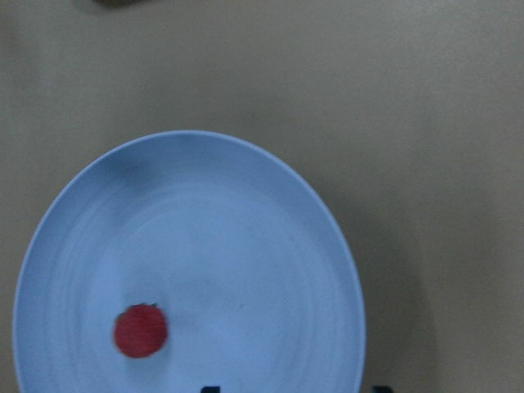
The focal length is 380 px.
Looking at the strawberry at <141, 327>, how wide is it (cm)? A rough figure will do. 3 centimeters.
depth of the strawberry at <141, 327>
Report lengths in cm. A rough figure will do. 24 centimeters.
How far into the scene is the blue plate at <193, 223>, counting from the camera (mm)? 246 millimeters.
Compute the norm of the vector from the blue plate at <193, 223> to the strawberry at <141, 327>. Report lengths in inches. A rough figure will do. 3 inches.
